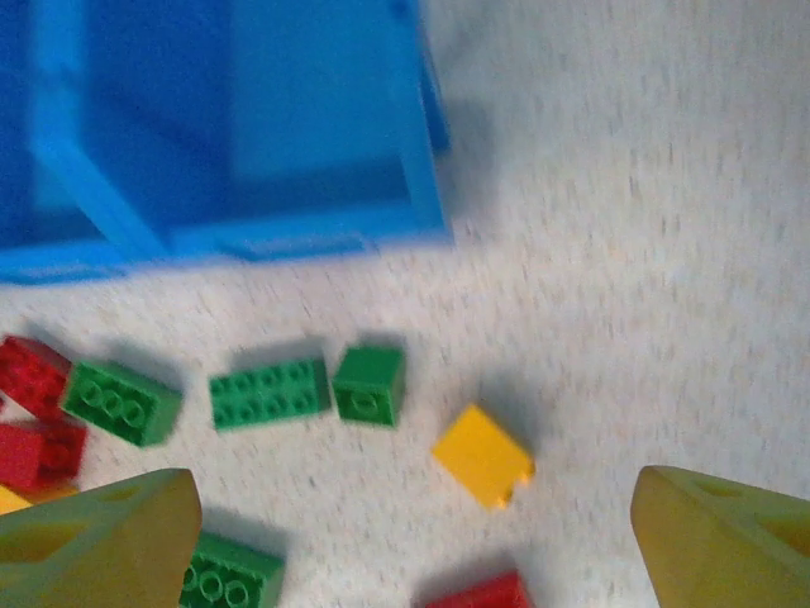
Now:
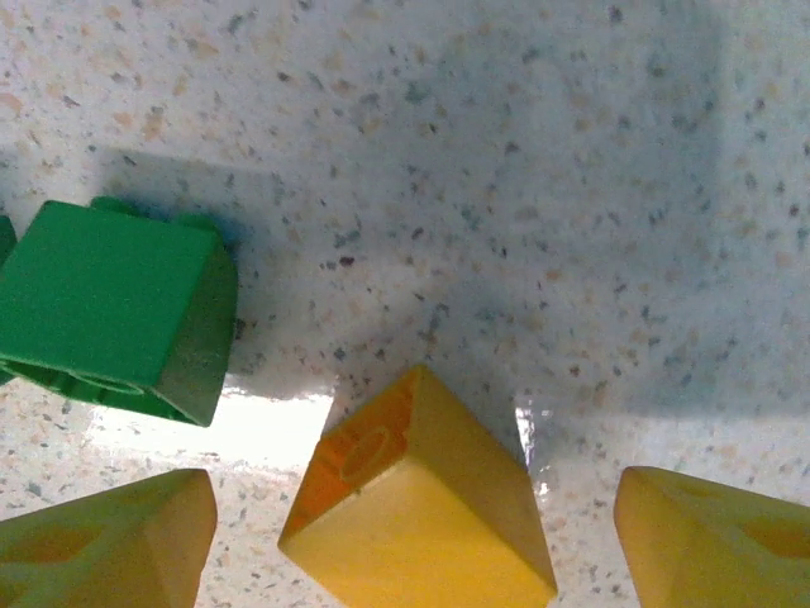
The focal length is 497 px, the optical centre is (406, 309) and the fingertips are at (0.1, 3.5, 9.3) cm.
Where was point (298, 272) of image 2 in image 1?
[427, 365]
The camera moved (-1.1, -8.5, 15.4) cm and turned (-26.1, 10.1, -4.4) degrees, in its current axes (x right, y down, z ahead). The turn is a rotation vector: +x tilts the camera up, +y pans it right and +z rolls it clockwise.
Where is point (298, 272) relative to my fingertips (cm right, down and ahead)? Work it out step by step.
Same point in image 1: (427, 365)
Lens distortion: small
With the camera's turn undone = (427, 365) rotated by (26.1, -10.1, 4.4) degrees = (341, 128)
Parallax in y = 128 - 272 = -144 px
Pixels from centre = 128 - 309 = -181 px
Depth = (focal length * move down - pixels from centre * move ahead) / parallax = (497 * (-8.5) - (-181) * 15.4) / (-144) = (-4224.5 - (-2787.4)) / (-144) = -1437.1 / (-144) = 10.0 cm
Right of the camera = (x - centre x) * depth / focal length = (298 - 406) * 10.0 / 497 = -2.2 cm
Down from the camera = (y - centre y) * depth / focal length = (272 - 309) * 10.0 / 497 = -0.7 cm
Offset = (right, down, depth) - fingertips = (-2.2, -0.7, 10.0) - (0.1, 3.5, 9.3) = (-2.3, -4.2, 0.7) cm
Is that point where the fingertips would close? no
